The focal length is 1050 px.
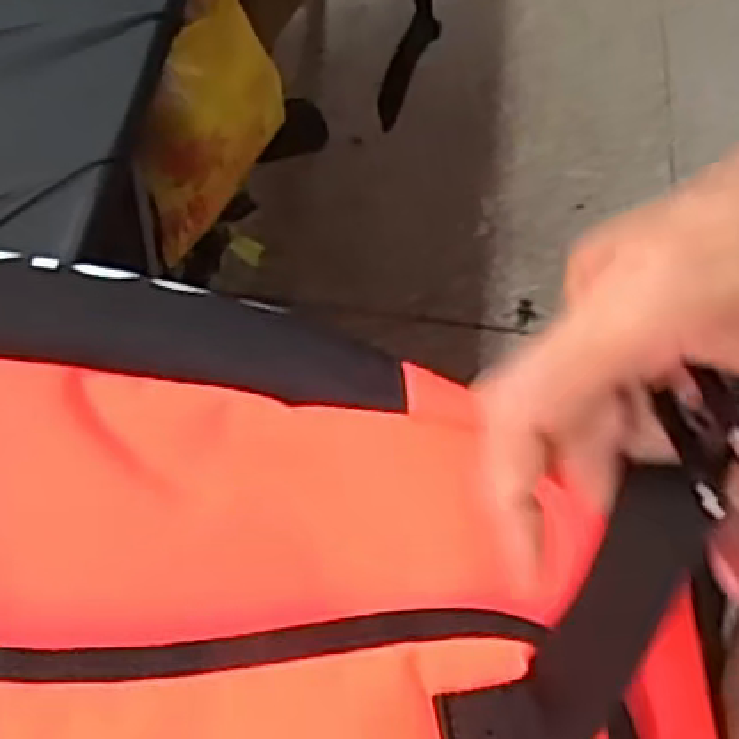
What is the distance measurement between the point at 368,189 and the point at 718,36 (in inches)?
26.81

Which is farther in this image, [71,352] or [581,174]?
[581,174]

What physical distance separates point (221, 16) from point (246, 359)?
44.2cm

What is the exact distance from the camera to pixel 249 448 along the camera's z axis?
1.066 feet

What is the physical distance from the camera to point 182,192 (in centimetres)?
79.2

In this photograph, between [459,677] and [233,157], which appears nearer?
[459,677]

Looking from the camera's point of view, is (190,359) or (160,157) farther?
(160,157)

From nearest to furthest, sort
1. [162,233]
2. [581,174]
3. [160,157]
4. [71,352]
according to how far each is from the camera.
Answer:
[71,352], [160,157], [162,233], [581,174]

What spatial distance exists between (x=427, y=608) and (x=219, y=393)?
94 mm

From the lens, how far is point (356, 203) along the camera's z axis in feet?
4.533

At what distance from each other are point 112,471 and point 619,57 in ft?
4.878

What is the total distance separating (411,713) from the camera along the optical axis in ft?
0.928

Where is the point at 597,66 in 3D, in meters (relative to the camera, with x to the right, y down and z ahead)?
(0.344, -0.464, 1.612)

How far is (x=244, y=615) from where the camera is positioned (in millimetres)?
293

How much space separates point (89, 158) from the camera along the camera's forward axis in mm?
404

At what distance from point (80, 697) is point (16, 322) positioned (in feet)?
0.415

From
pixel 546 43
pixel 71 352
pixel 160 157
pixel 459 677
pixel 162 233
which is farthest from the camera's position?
pixel 546 43

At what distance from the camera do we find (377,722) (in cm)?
28.0

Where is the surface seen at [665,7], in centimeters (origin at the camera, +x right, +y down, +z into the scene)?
(47.3, -58.6, 171.1)

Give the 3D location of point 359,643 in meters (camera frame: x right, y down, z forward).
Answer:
(-0.004, 0.074, 0.291)

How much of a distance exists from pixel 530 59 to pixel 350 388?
135.2cm

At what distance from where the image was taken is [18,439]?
314 mm

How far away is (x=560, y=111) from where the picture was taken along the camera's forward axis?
1.554 m
